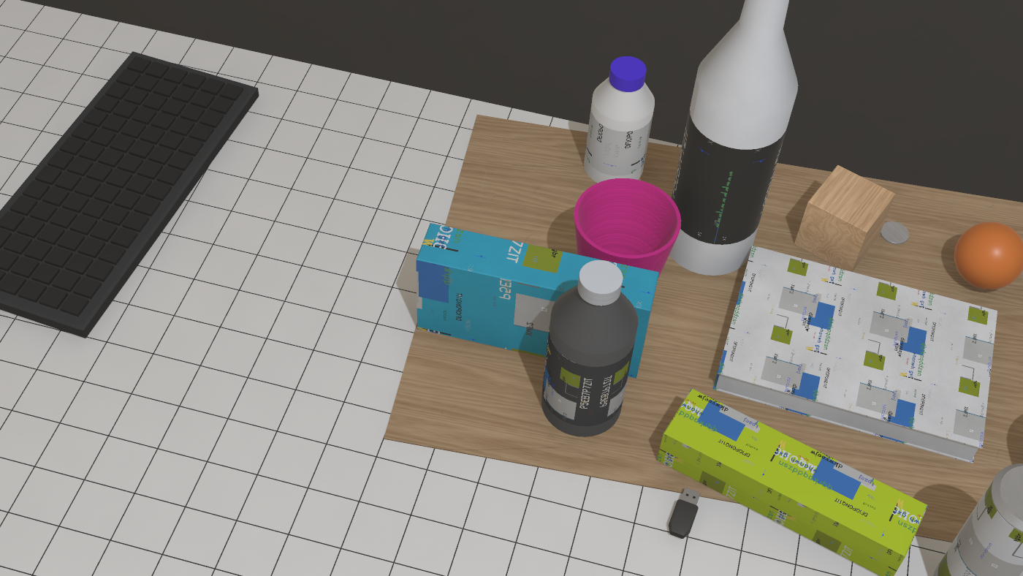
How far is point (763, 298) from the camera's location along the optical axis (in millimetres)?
1065

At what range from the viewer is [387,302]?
1.075 m

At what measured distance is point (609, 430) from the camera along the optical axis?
100.6cm

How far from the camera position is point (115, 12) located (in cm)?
173.7

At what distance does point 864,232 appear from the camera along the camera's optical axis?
3.527ft

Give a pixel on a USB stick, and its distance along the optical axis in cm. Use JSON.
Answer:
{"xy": [684, 514], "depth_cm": 95.4}

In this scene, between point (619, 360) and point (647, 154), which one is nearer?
point (619, 360)

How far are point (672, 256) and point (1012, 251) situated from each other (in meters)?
0.275

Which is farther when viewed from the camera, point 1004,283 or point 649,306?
point 1004,283

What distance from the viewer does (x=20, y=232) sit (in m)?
1.082

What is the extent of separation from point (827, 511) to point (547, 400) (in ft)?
0.719

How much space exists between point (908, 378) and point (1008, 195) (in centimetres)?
65.0

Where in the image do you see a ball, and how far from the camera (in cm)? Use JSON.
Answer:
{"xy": [989, 255], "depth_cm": 107.0}

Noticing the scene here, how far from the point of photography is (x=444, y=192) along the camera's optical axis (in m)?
1.154

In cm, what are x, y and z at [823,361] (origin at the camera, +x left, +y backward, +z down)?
(-24.4, -102.8, 5.8)

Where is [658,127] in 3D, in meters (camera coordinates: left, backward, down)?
(-0.184, -1.639, -0.200)

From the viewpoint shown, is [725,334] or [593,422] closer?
[593,422]

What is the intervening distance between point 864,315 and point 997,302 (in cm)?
13.1

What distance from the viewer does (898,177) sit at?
5.248ft
